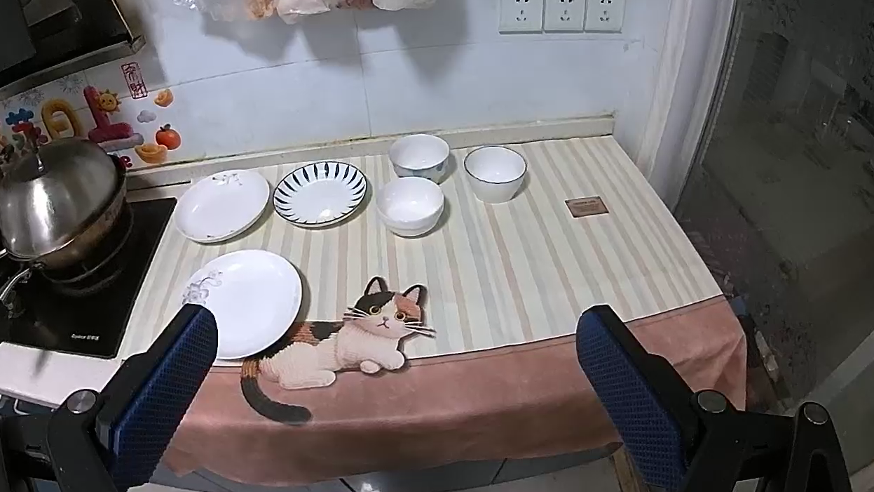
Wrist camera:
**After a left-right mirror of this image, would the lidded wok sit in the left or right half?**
Right

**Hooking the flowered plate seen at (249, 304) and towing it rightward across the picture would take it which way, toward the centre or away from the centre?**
Toward the centre

